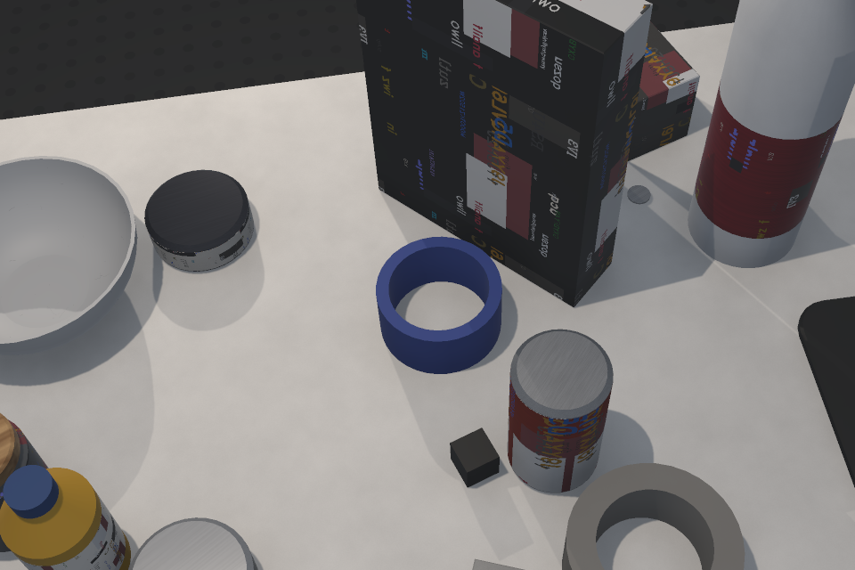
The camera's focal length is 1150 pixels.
How much distance separates the camera from the box at [509, 124]? (Unit: inches) Just the number. 31.0
The can at [199, 220] is how far from the bottle at [60, 522]? (Unit: inches) Just the number. 11.6
Distance of the can at [199, 220] from the lens? (Unit: inches) Just the number. 36.4
How far is the box at [509, 124] from pixel [444, 126]? (Unit: inches) Just the number. 2.8
What is the distance between pixel [814, 176] and the coin at [639, 194], measured point to point? (Unit: inches) Just the number. 6.4
Tell me the distance from the viewpoint to pixel [359, 75]. (Unit: inches) Just the number. 41.6
What's the depth to pixel [389, 388]? (Unit: inches) Just the number. 34.3
So is pixel [411, 93] further from the camera than 20 inches, would you say? yes
